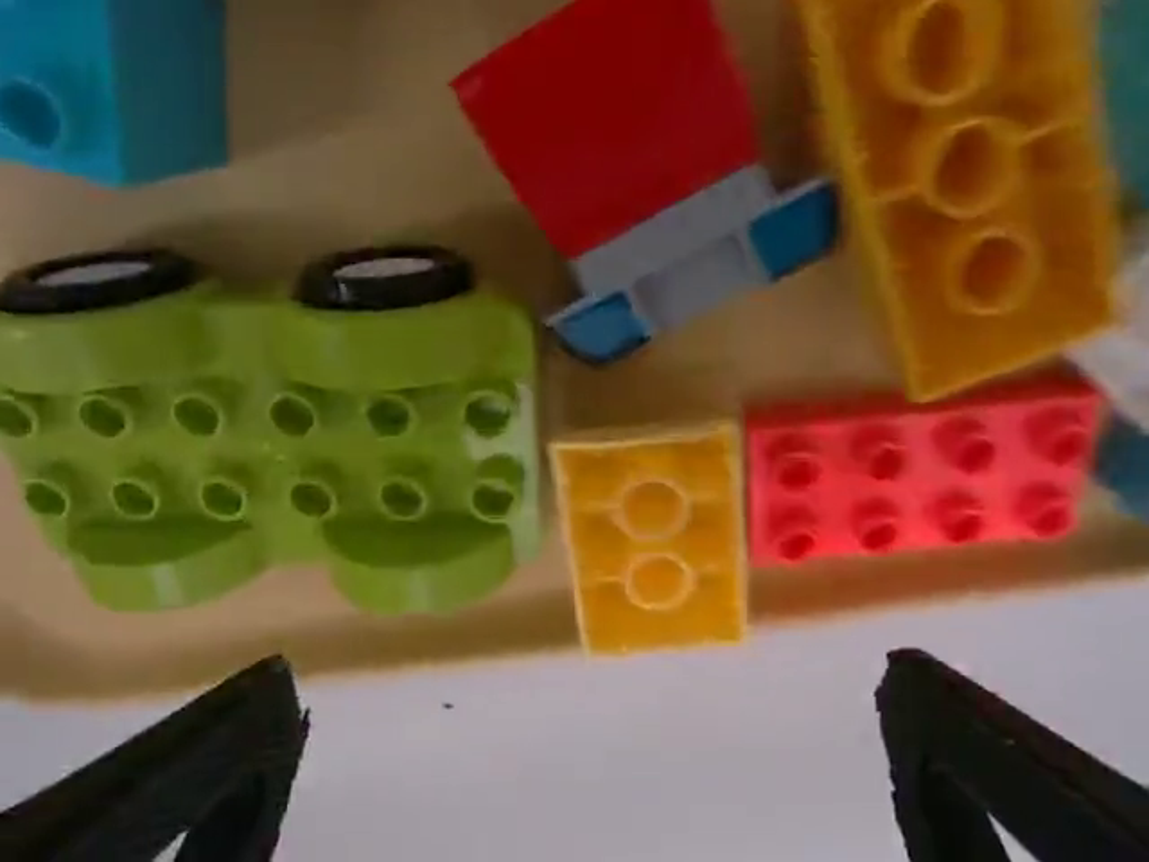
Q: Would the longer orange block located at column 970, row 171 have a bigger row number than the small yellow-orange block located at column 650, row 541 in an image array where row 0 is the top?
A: No
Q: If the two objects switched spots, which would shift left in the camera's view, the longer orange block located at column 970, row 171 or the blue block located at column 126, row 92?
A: The longer orange block
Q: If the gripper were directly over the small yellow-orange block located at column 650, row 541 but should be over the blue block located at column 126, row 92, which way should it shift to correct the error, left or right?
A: Left
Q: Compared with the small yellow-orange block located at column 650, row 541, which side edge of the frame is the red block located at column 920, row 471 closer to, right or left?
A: Right
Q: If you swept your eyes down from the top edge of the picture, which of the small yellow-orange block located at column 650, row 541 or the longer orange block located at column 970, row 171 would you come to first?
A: The longer orange block
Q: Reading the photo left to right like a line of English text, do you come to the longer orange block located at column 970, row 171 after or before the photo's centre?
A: After
